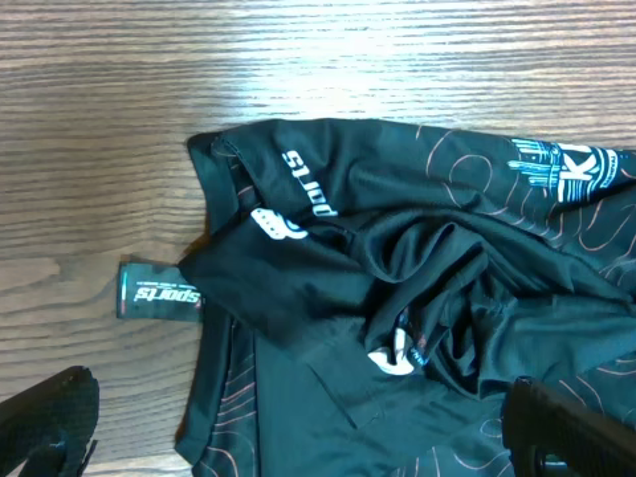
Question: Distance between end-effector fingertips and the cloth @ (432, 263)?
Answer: About 14.5 cm

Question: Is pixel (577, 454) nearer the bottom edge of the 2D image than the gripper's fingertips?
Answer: Yes

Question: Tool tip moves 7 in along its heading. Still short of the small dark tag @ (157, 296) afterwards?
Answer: No

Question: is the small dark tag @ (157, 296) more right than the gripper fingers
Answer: No

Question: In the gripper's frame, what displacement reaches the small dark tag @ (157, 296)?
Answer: 7.6 cm to the left; 5.3 cm down; 11.7 cm forward

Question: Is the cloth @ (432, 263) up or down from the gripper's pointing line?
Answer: Down

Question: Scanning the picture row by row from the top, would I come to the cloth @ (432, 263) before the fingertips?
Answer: Yes

